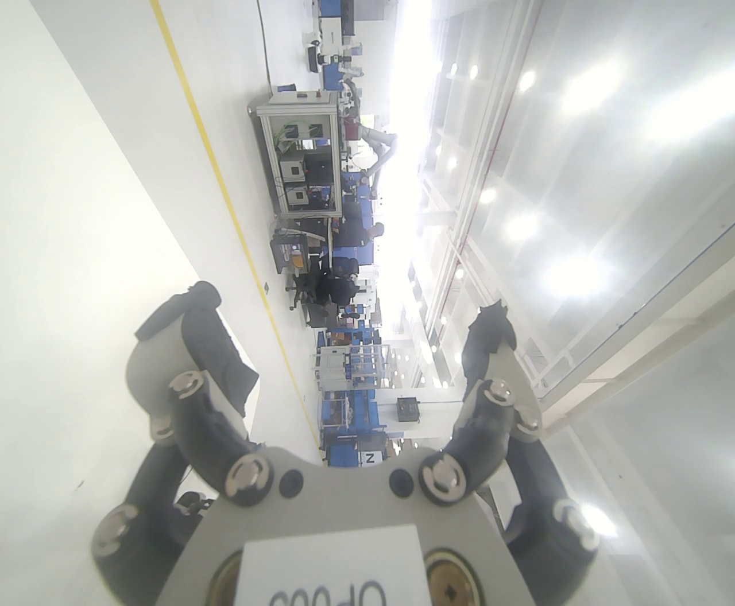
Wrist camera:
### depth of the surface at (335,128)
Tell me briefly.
Somewhere near 8.1 ft.

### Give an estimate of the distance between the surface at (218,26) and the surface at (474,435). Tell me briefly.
Estimated: 9.3 ft.

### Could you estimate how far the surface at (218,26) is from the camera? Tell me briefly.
Roughly 6.0 ft from the viewpoint.

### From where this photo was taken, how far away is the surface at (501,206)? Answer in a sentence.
That's 15.8 ft.

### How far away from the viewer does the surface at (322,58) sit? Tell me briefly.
15.8 ft from the camera.

